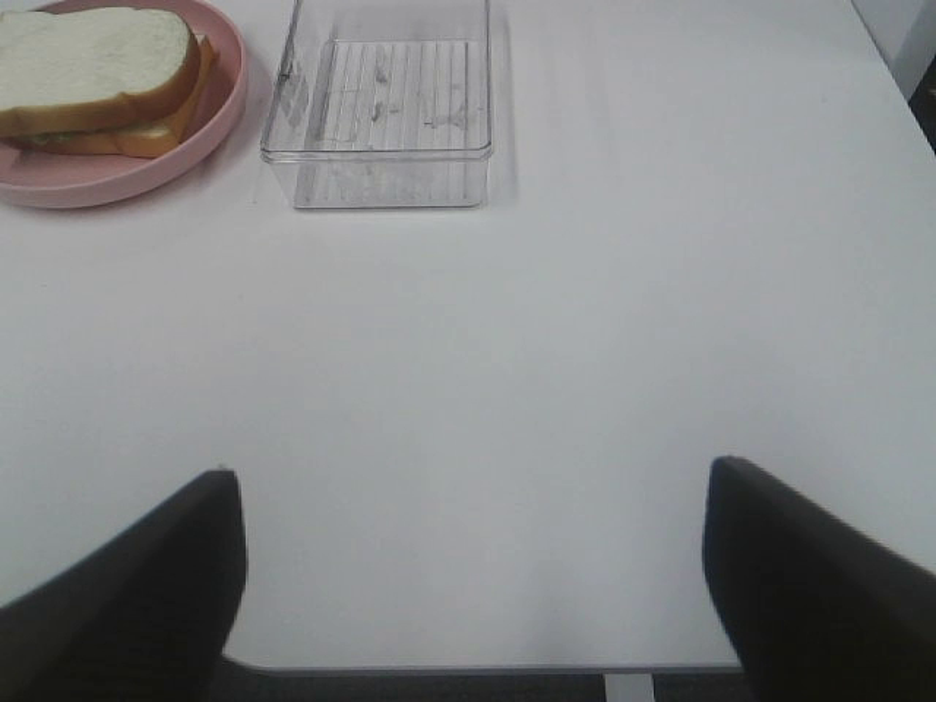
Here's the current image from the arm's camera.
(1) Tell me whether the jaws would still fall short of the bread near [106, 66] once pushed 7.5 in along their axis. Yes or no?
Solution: Yes
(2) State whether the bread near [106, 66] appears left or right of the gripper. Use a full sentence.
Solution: Relative to the end effector, the bread near [106, 66] falls on the left.
